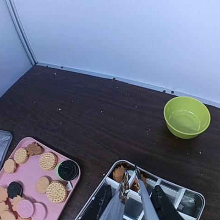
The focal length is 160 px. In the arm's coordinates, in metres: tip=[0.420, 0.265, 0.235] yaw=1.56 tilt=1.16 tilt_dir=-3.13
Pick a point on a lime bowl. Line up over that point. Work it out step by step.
Lime bowl: pixel (186, 116)
Where the gripper would land: (138, 213)
Offset right in the picture ≈ 0.134 m
Offset up in the picture ≈ 0.222 m
Picture right, in the arm's axes = (cos(yaw), sin(yaw)) = (cos(1.56), sin(1.56)) = (0.011, 1.000)
Picture up, in the arm's axes = (-sin(yaw), cos(yaw)) = (-1.000, 0.011)
Move = offset right × picture right + offset up × picture up = 0.134 × (0.011, 1.000) + 0.222 × (-1.000, 0.011) = (-0.221, 0.136) m
Target = tip + move = (0.420, 0.265) + (-0.221, 0.136) = (0.199, 0.401) m
Length of the move = √((-0.221)² + 0.136²) = 0.259 m
Lined up before the move (within 0.02 m)? 0.259 ≥ 0.02, so no
